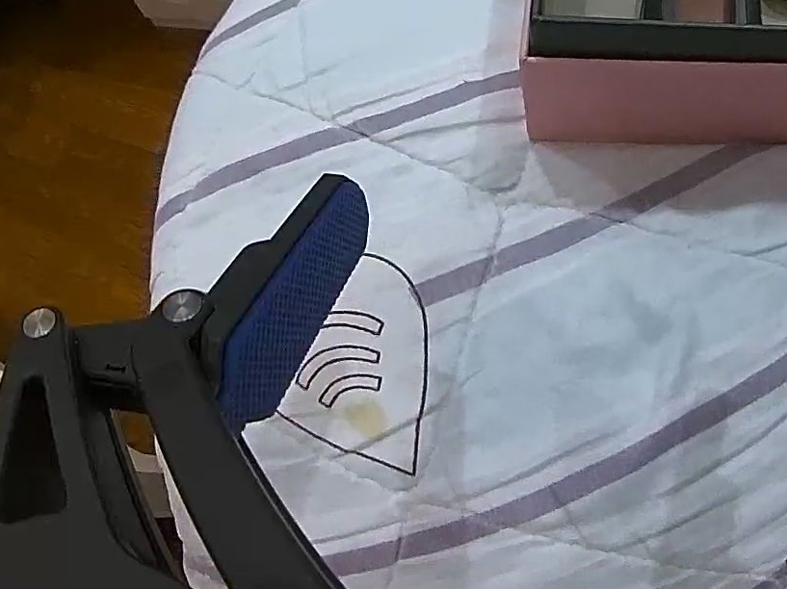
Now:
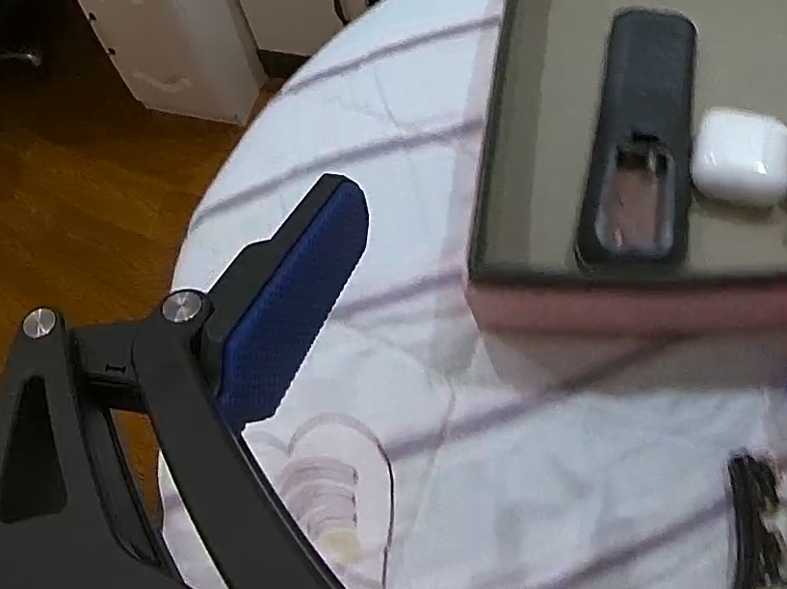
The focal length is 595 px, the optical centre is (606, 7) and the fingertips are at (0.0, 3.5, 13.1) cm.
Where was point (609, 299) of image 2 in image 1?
[682, 73]
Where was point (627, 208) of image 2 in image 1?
[692, 2]
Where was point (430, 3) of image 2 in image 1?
out of view
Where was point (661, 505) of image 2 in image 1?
[752, 343]
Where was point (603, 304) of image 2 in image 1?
[675, 82]
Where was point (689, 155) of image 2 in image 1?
out of view
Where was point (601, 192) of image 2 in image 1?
out of view
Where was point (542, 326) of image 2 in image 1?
[603, 130]
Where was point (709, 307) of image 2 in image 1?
out of view
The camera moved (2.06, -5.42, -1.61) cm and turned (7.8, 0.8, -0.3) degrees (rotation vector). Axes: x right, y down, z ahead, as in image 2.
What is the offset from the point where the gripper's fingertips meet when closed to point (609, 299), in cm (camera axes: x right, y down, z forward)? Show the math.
In image 1: (682, 73)
Lens distortion: too large to triangulate
Depth by eye ~ 17.4 cm
Right of the camera ~ 0.1 cm
Down from the camera ~ 9.3 cm
From the fingertips = (right, down, depth) - fingertips = (0.1, 9.3, 17.4) - (0.0, 3.5, 13.1) = (0.1, 5.8, 4.3) cm
Between the fingers? no
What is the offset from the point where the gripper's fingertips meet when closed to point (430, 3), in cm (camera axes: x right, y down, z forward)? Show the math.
In image 1: out of view, so can't triangulate
Depth by eye ~ 32.9 cm
Right of the camera ~ -10.1 cm
Down from the camera ~ -0.3 cm
From the fingertips = (right, down, depth) - fingertips = (-10.1, -0.3, 32.9) - (0.0, 3.5, 13.1) = (-10.1, -3.8, 19.8) cm
Between the fingers? no
